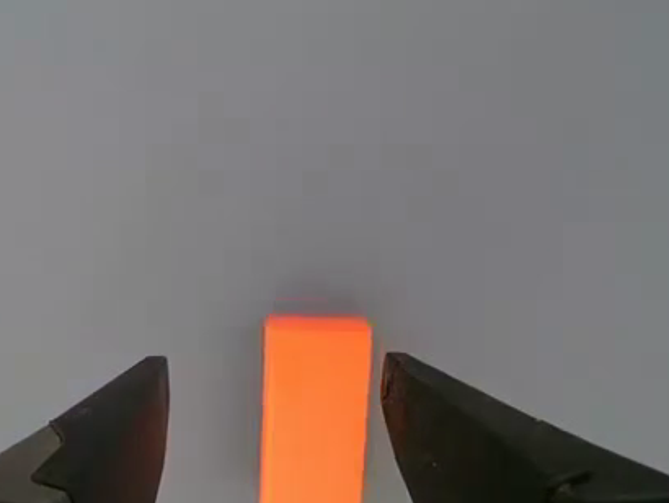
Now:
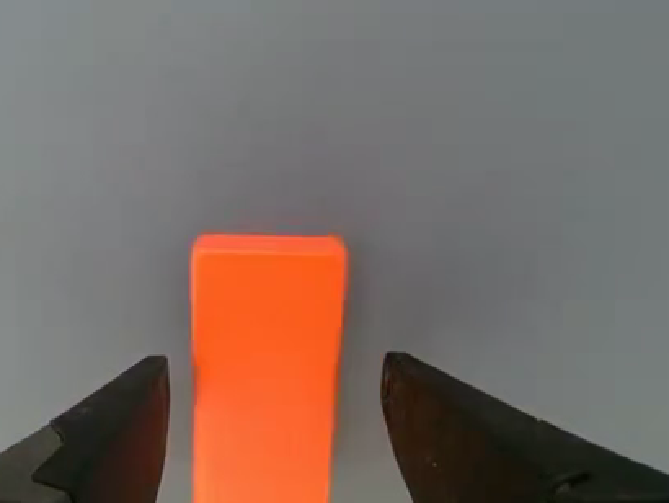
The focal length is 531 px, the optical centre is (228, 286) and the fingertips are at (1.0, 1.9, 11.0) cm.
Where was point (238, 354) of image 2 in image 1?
[299, 400]
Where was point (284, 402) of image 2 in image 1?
[333, 435]
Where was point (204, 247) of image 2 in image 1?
[272, 323]
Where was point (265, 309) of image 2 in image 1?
[318, 368]
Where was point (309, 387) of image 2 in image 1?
[350, 424]
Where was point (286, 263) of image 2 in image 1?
[333, 338]
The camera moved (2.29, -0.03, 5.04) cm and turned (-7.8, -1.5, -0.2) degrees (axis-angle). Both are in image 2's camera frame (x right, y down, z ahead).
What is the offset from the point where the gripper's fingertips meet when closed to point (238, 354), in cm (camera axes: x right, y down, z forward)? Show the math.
In image 1: (299, 400)
Lens distortion: small
Without the rotation = (299, 400) rotated by (7.8, 1.5, 0.2) degrees = (311, 327)
Disparity in x = 311 - 238 = 73 px
Pixels from centre = 311 - 228 = 83 px
Depth = (focal length × move right - pixels from centre × move ahead) / disparity = (531 × 2.29 - 83 × 5.04) / 73 = (1215.99 - 418.32) / 73 = 797.67 / 73 = 10.9 cm
Right of the camera = (x - centre x) × depth / focal length = (238 - 228) × 10.9 / 531 = 0.2 cm
Down from the camera = (y - centre y) × depth / focal length = (354 - 286) × 10.9 / 531 = 1.4 cm
Offset = (right, down, depth) - fingertips = (0.2, 1.4, 10.9) - (1.0, 1.9, 11.0) = (-0.8, -0.5, -0.1) cm
Between the fingers? yes
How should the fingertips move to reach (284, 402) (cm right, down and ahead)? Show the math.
In image 1: (333, 435)
Lens distortion: small
Without the rotation = (333, 435) rotated by (7.8, 1.5, 0.2) degrees = (344, 360)
Disparity in x = 344 - 284 = 60 px
Pixels from centre = 344 - 228 = 116 px
Depth = (focal length × move right - pixels from centre × move ahead) / disparity = (531 × 2.29 - 116 × 5.04) / 60 = (1215.99 - 584.64) / 60 = 631.35 / 60 = 10.5 cm
Right of the camera = (x - centre x) × depth / focal length = (284 - 228) × 10.5 / 531 = 1.1 cm
Down from the camera = (y - centre y) × depth / focal length = (402 - 286) × 10.5 / 531 = 2.3 cm
Offset = (right, down, depth) - fingertips = (1.1, 2.3, 10.5) - (1.0, 1.9, 11.0) = (0.1, 0.4, -0.5) cm
Between the fingers? yes
